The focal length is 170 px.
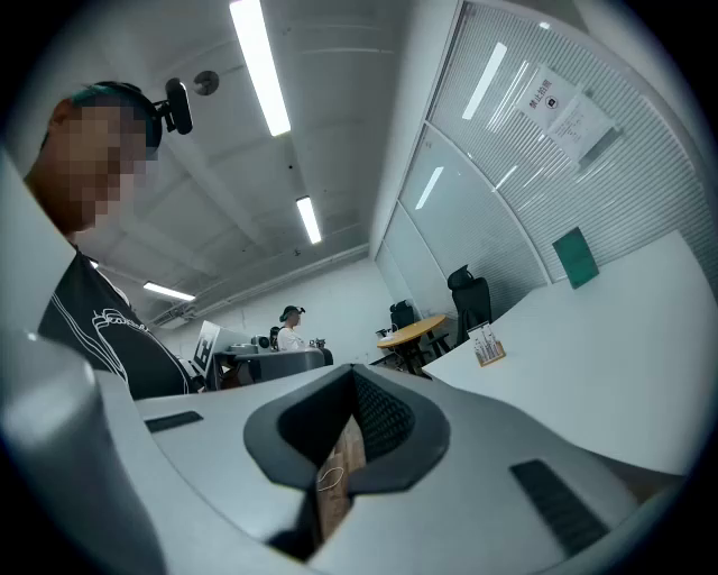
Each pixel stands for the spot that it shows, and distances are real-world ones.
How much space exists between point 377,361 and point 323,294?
2.110 metres

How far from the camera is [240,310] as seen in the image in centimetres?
414.3

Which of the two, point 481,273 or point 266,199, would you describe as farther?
point 266,199

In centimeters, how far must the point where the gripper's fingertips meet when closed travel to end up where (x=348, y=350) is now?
413.7

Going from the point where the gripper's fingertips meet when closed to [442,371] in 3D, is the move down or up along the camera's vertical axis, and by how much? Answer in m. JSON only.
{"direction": "down", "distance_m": 0.348}

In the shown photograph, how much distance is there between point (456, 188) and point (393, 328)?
128.73 inches

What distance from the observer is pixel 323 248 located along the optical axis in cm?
436.9

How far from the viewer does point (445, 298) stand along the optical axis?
2.083 metres

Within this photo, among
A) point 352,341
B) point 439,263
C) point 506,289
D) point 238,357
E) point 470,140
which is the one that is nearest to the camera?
point 238,357

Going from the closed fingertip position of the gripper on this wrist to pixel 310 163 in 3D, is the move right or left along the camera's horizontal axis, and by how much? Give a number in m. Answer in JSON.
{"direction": "left", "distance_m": 0.782}

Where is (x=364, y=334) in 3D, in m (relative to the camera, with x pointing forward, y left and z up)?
(4.015, -0.173, -1.273)

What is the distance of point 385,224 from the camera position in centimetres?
292.4

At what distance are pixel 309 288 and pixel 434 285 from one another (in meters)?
3.129

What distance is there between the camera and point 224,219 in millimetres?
2782

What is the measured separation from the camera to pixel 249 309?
13.630 ft

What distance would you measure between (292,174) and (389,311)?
11.987ft

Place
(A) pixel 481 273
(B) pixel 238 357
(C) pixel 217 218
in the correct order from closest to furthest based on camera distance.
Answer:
(B) pixel 238 357
(A) pixel 481 273
(C) pixel 217 218

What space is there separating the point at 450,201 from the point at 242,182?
10.281 ft

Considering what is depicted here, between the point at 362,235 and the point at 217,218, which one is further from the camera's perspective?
the point at 362,235

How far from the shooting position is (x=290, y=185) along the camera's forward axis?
2.831 m

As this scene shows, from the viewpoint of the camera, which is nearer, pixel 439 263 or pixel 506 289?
pixel 506 289

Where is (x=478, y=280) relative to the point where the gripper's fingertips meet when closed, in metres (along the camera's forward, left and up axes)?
(1.080, -0.981, 0.066)

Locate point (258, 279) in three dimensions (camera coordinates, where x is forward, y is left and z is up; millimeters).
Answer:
(4288, 2711, 77)

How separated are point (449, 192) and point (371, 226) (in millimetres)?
2335

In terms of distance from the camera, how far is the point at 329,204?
3535 mm

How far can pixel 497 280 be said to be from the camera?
121.6 cm

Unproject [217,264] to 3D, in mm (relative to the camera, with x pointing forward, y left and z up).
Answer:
(3701, 3677, 457)
